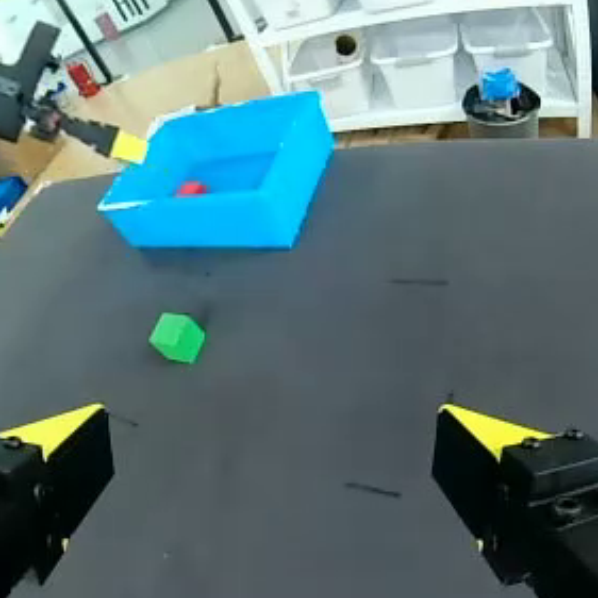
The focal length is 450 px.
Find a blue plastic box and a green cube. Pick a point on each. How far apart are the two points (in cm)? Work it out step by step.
Blue plastic box: at (258, 154), depth ≈ 54.4 cm
Green cube: at (177, 335), depth ≈ 35.6 cm
Offset in the image plane ≈ 19.7 cm
Depth offset = 54.4 - 35.6 = 18.8 cm
Distance = √(offset in the image plane² + depth offset²) = √(19.7² + 18.8²) = 27.2 cm
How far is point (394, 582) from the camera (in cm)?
20.0
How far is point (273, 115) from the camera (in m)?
0.494
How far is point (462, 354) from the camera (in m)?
0.283
